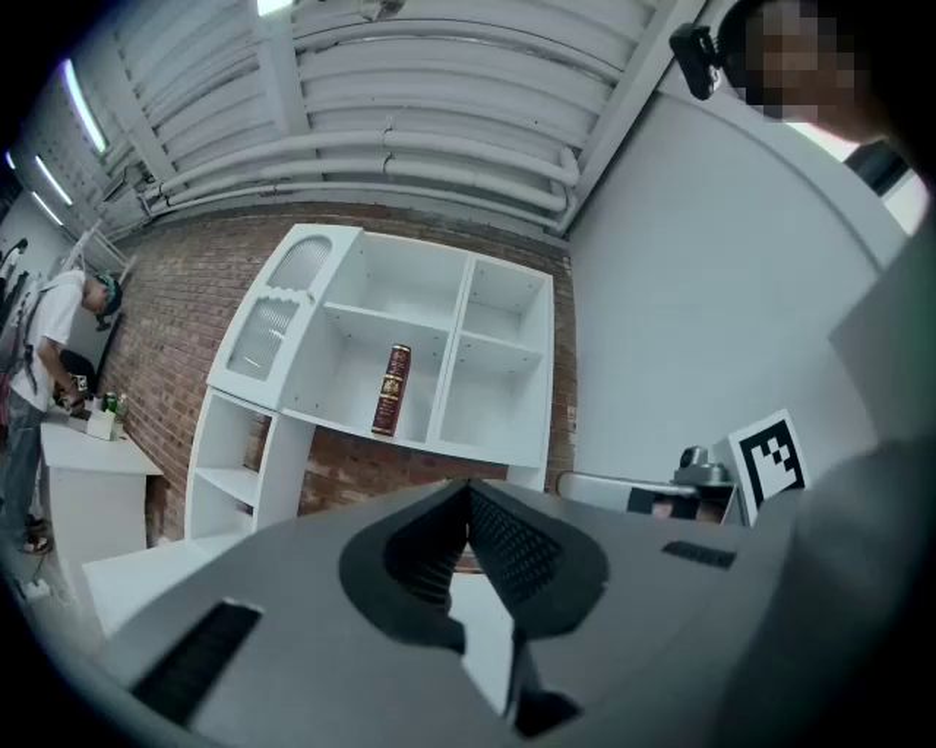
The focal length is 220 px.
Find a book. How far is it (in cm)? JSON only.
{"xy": [389, 389], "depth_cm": 49.7}
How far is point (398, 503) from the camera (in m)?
0.08
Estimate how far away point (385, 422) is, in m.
0.47
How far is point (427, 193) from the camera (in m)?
1.03
